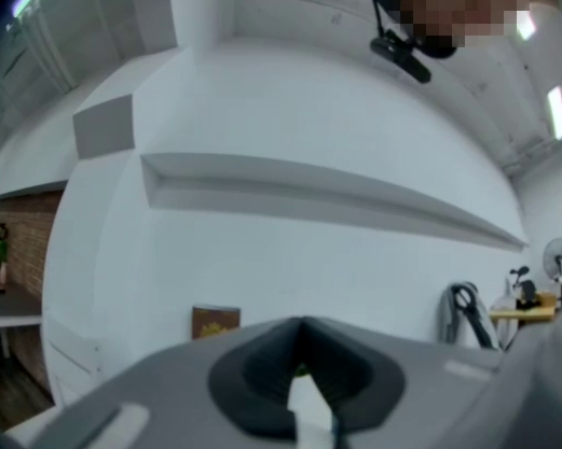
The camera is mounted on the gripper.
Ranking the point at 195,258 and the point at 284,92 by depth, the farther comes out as the point at 284,92.
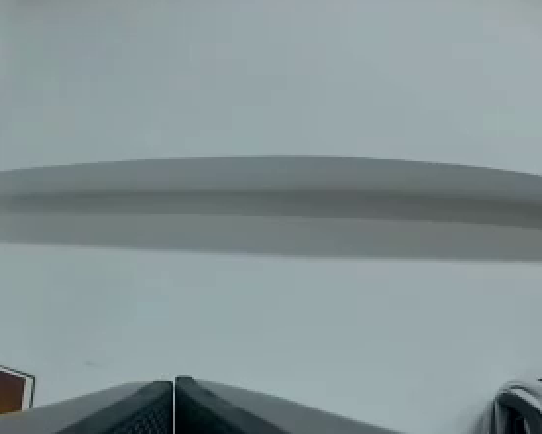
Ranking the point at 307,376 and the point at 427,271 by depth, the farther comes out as the point at 427,271.
